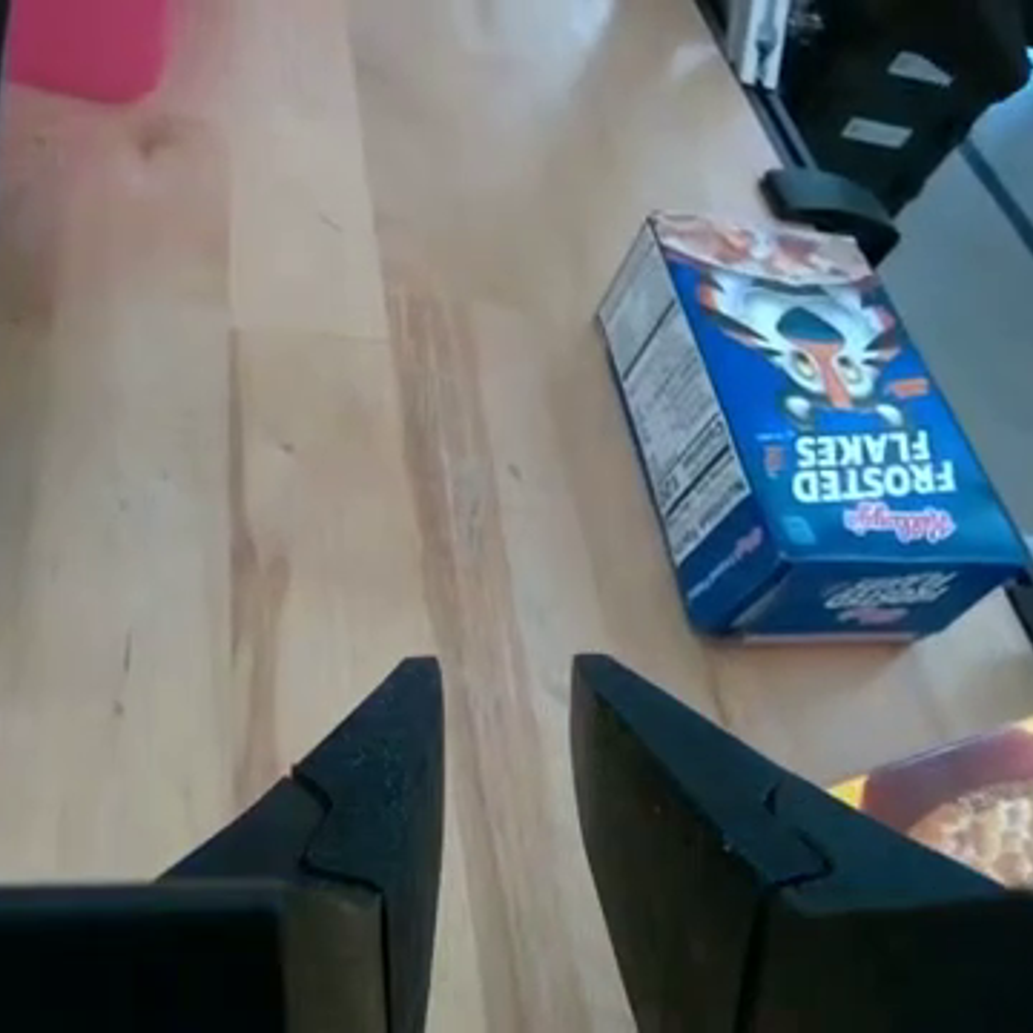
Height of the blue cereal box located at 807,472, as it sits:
4.4 centimetres
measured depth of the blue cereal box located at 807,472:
22.4 centimetres
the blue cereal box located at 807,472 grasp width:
8.1 centimetres
